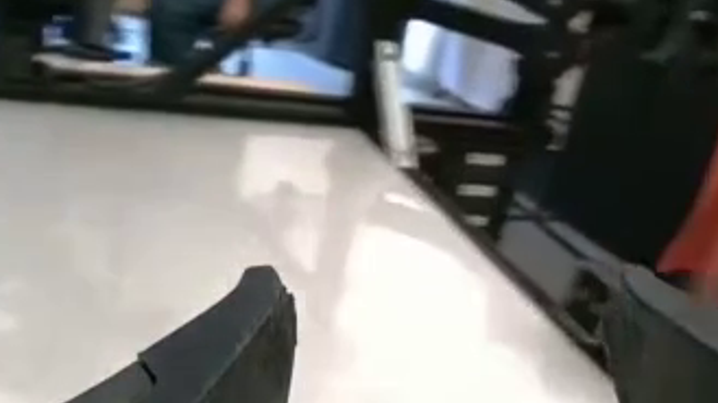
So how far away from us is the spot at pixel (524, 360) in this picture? 36.9 cm.
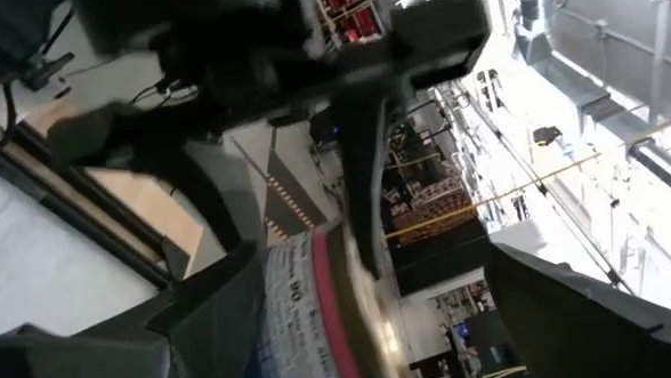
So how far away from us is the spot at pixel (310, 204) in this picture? 439.0 cm.
